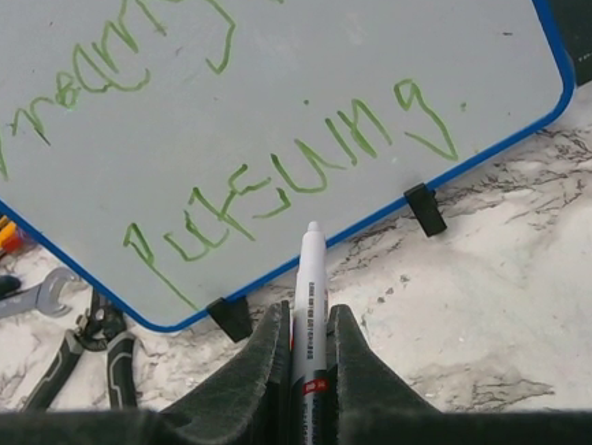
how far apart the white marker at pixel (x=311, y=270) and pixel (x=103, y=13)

My estimate is 16.7 cm.

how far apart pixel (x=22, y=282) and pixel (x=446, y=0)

My estimate is 44.6 cm.

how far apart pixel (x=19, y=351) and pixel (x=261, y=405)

My estimate is 46.4 cm.

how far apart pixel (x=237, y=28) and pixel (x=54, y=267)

My estimate is 33.3 cm.

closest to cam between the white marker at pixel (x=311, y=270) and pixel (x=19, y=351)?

The white marker at pixel (x=311, y=270) is closer.

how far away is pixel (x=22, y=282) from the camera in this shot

Maybe 51.2 cm.

